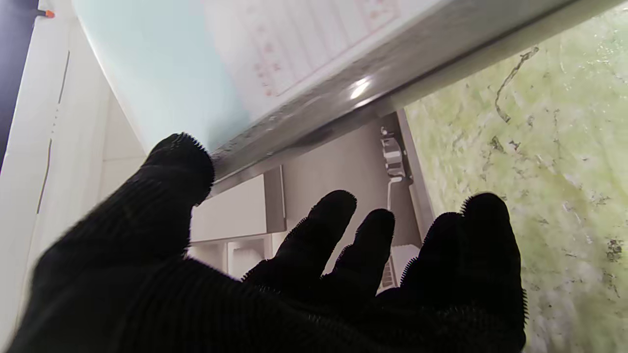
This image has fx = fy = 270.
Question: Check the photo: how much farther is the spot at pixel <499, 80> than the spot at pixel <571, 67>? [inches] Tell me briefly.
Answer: By about 3.1in.

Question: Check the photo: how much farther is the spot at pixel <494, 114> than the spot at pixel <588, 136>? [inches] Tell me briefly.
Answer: By about 3.9in.

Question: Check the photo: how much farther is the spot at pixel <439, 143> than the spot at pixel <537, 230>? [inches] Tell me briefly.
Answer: By about 6.6in.

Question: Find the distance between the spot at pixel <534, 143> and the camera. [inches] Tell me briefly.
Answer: 10.0in or so.

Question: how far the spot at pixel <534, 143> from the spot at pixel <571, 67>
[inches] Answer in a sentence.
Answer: They're about 2.8in apart.

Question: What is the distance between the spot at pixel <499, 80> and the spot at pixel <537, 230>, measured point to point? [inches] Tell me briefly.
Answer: Estimated: 6.3in.

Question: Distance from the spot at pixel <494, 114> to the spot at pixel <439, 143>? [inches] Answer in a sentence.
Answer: It comes to 5.0in.

